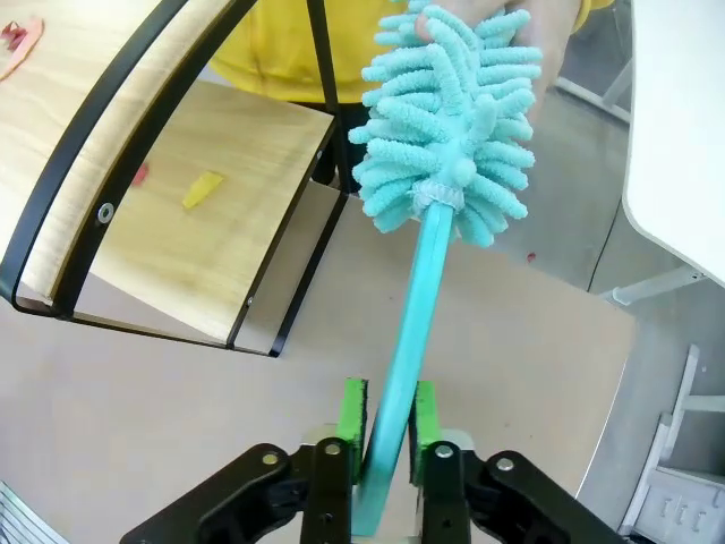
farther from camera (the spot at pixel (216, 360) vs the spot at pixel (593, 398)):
spot at pixel (216, 360)
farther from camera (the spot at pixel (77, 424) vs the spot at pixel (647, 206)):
spot at pixel (77, 424)
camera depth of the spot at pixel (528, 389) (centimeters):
40.0
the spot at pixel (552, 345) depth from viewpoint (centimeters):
40.4
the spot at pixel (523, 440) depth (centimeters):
39.0
